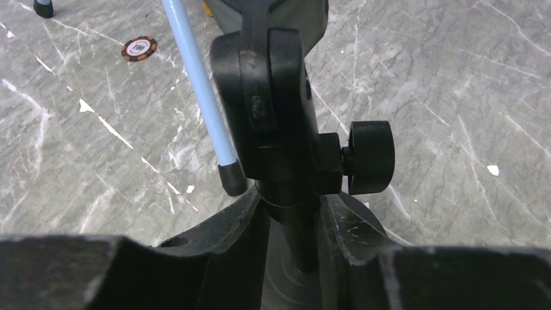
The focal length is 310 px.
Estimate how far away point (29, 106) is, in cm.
32.4
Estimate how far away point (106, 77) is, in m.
0.337
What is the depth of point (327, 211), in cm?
10.1
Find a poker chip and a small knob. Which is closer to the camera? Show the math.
Poker chip: pixel (139, 48), depth ~ 35.4 cm
Small knob: pixel (368, 154), depth ~ 10.7 cm
Compare the depths: 10.7 < 35.4
Answer: small knob
